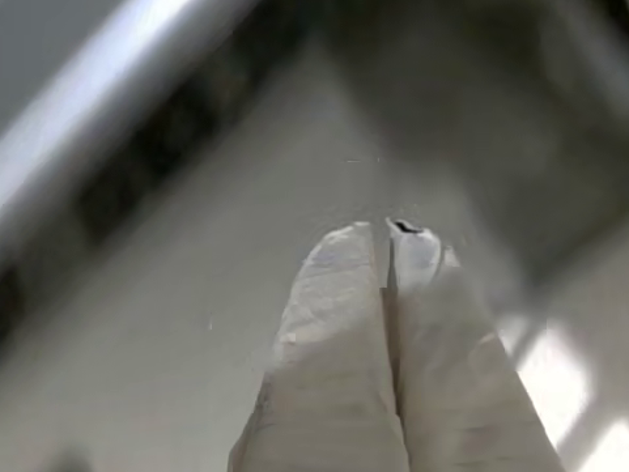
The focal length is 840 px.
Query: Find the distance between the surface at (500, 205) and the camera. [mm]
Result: Close to 373 mm.
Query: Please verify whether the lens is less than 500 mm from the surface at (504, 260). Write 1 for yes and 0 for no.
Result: 1
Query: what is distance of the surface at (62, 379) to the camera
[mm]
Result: The camera is 488 mm from the surface at (62, 379).
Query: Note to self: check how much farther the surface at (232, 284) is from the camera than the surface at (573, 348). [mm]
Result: My estimate is 87 mm.
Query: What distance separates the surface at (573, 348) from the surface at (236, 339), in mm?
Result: Around 170 mm.
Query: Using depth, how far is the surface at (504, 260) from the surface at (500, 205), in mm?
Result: Around 24 mm.
